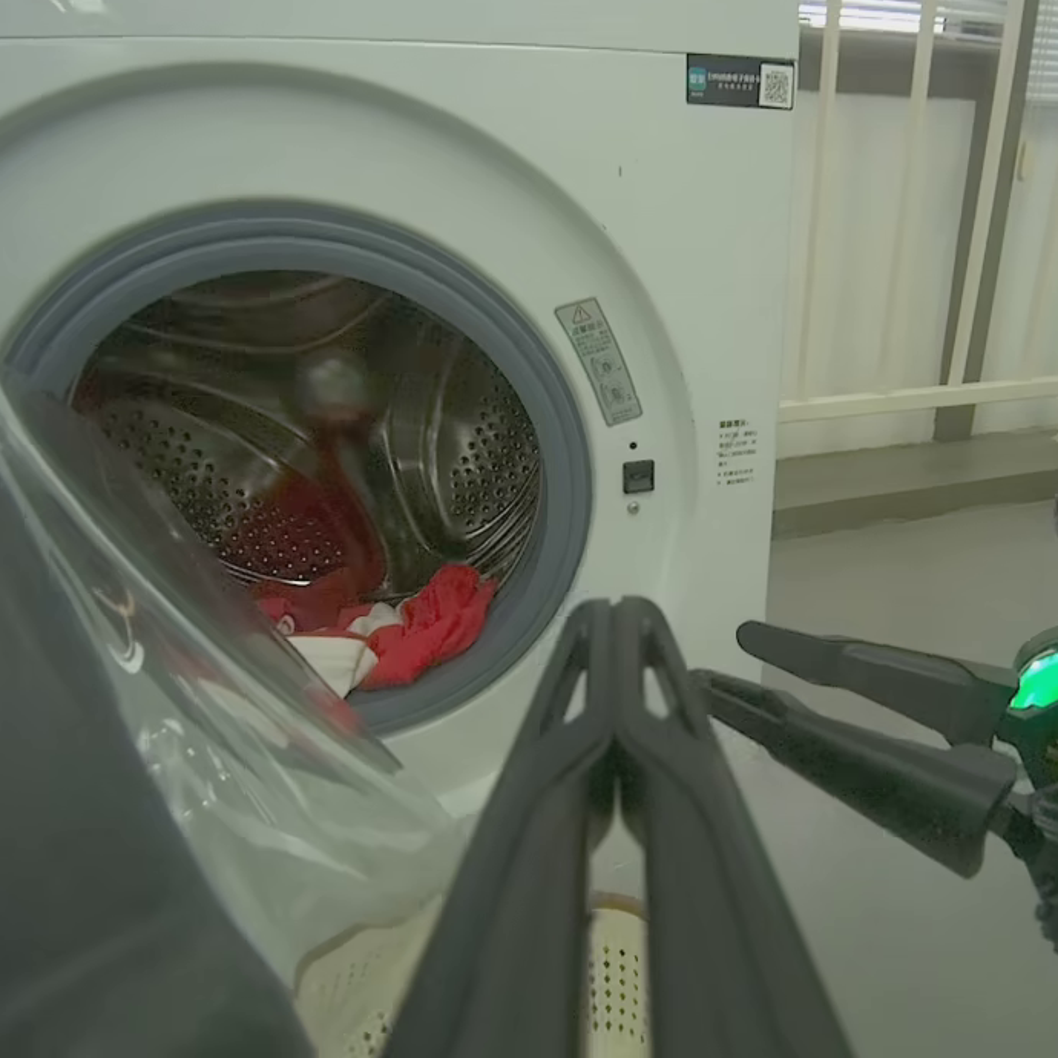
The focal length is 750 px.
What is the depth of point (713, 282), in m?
0.425
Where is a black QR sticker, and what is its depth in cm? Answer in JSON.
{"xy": [778, 74], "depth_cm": 39.7}
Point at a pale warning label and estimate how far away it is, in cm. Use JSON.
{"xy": [580, 316], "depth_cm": 42.6}
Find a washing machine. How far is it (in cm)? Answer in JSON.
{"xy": [471, 140], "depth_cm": 37.0}
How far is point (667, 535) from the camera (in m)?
0.497
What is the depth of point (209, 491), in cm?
72.6
